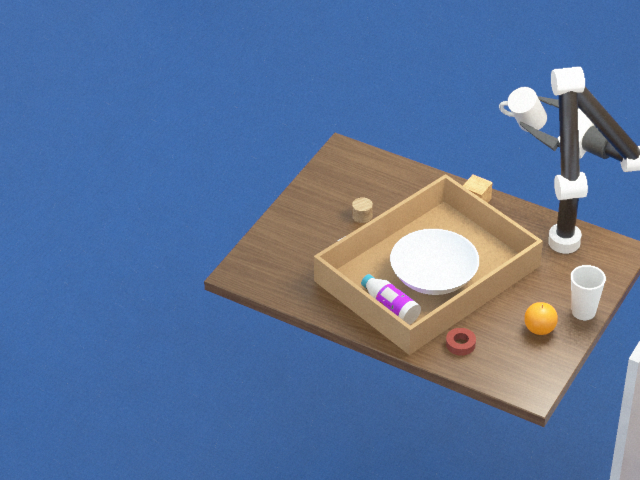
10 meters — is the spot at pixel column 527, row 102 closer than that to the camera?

Yes.

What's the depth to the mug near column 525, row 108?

4.11 meters.

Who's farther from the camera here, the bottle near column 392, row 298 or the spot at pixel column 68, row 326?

The spot at pixel column 68, row 326.

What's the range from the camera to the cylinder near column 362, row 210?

4.02 meters.

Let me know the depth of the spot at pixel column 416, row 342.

3.74 meters.

